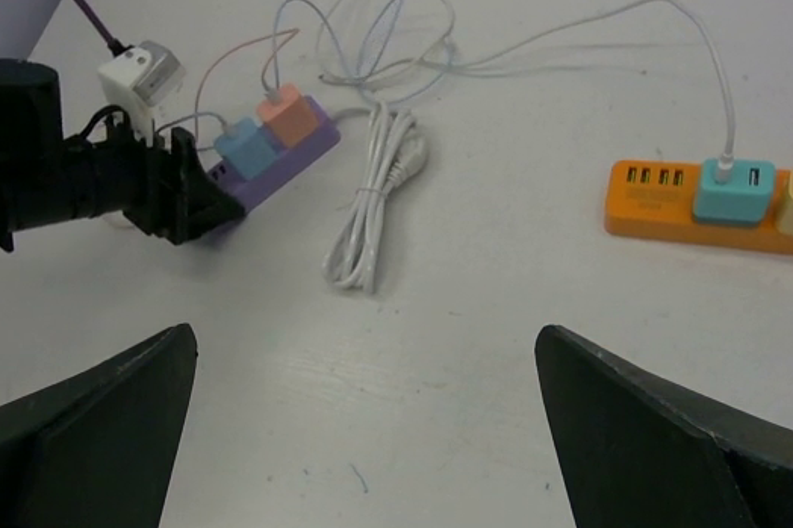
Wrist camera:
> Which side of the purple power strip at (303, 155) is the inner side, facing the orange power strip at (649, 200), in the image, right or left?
right
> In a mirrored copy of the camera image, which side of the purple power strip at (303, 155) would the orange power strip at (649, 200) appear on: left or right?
left
